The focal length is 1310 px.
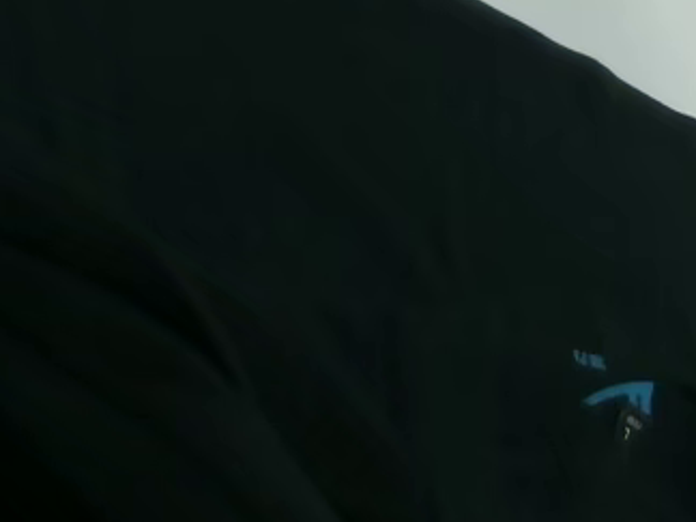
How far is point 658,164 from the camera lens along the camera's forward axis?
0.575m

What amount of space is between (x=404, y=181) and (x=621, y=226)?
0.133 metres

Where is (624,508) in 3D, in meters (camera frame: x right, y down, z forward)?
(0.080, 0.072, 0.387)

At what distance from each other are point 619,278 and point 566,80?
0.359 ft

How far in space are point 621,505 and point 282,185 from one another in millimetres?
138

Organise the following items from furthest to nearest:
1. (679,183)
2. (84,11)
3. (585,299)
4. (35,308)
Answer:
(679,183) → (585,299) → (84,11) → (35,308)

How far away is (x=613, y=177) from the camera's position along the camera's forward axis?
1.745 ft

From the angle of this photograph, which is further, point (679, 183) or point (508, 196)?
point (679, 183)

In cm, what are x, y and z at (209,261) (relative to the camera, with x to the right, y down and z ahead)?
(-3.3, 0.0, 31.4)

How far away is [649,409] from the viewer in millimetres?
436

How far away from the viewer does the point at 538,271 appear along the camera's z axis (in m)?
0.438

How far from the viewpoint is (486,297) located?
404mm

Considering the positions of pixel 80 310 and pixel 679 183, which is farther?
pixel 679 183

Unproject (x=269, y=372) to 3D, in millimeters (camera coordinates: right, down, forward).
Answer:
(-18, 26, 304)

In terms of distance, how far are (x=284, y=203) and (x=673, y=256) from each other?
228 millimetres

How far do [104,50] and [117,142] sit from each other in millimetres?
32

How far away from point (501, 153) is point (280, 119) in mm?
119

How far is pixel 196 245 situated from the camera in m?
0.313

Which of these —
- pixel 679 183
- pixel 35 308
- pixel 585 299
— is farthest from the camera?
pixel 679 183

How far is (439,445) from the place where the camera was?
337 mm

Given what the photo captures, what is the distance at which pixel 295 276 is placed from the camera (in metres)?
0.336

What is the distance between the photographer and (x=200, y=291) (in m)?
0.296

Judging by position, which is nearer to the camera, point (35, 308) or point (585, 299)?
point (35, 308)
